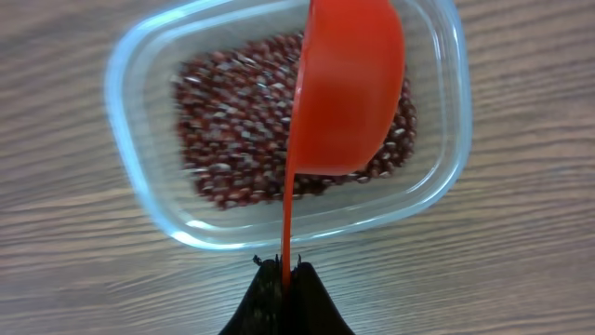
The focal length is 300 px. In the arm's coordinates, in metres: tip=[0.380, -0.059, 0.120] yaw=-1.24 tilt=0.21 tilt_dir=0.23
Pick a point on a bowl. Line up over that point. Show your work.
Bowl: pixel (205, 26)
Spot straight below the gripper: (292, 194)
Offset right in the picture ≈ -0.056 m
Offset up in the picture ≈ 0.099 m
Picture right, in the arm's axes = (cos(yaw), sin(yaw)) = (cos(-1.24), sin(-1.24)) = (0.325, -0.946)
Picture up, in the arm's axes = (-sin(yaw), cos(yaw)) = (0.946, 0.325)
Move = offset right * picture right + offset up * picture up = -0.056 * (0.325, -0.946) + 0.099 * (0.946, 0.325) = (0.075, 0.085) m
New position = tip + move = (0.380, -0.059) + (0.075, 0.085) = (0.455, 0.026) m
Length of the move = sqrt(0.075^2 + 0.085^2) = 0.113 m
Lined up before the move (within 0.02 m)? 0.113 >= 0.02, so no
